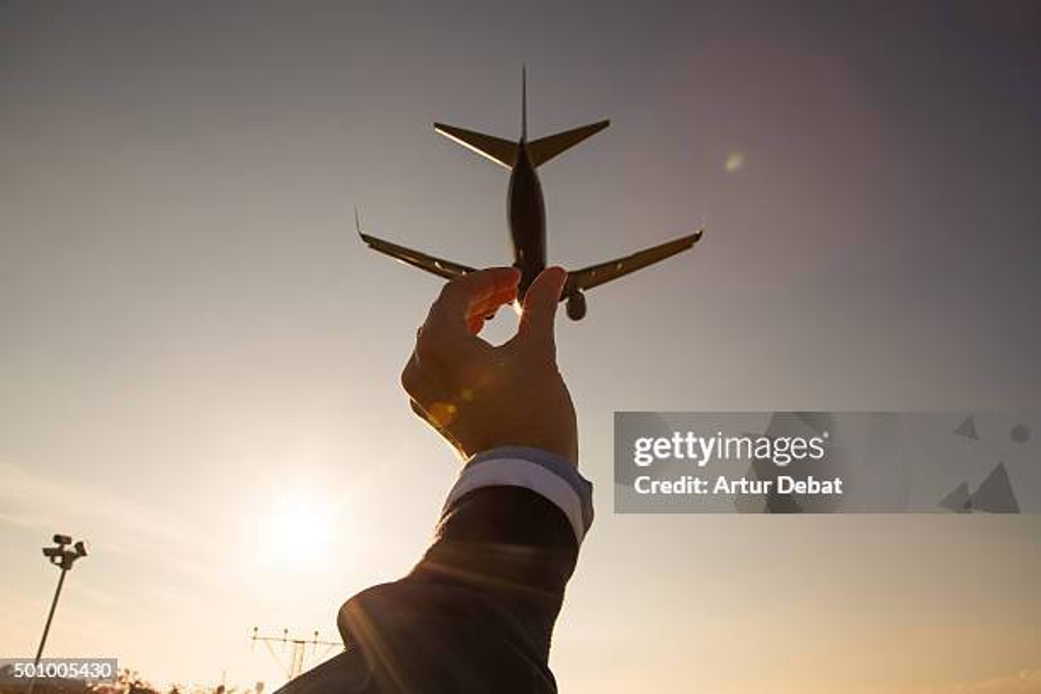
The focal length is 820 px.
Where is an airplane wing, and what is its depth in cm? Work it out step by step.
Pixel: (626, 264)
Edges: (562, 293), (703, 232)
Apparent size = √((703 − 562)² + (293 − 232)²) = 154 px
Physical size ≈ 8.5 cm
Distance = focal length × physical size ÷ apparent size = 820 × 8.5 ÷ 154 = 45.3 cm
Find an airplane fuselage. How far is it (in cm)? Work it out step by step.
Pixel: (526, 218)
Edges: (523, 140), (526, 291)
Apparent size = √((526 − 523)² + (291 − 140)²) = 151 px
Physical size ≈ 7.7 cm
Distance = focal length × physical size ÷ apparent size = 820 × 7.7 ÷ 151 = 41.8 cm
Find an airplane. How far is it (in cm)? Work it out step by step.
Pixel: (531, 213)
Edges: (354, 213), (667, 257)
Apparent size = √((667 − 354)² + (257 − 213)²) = 316 px
Physical size ≈ 16.7 cm
Distance = focal length × physical size ÷ apparent size = 820 × 16.7 ÷ 316 = 43.3 cm
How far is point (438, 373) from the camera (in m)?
0.104
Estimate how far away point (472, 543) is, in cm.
9.6
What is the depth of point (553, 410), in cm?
10.1
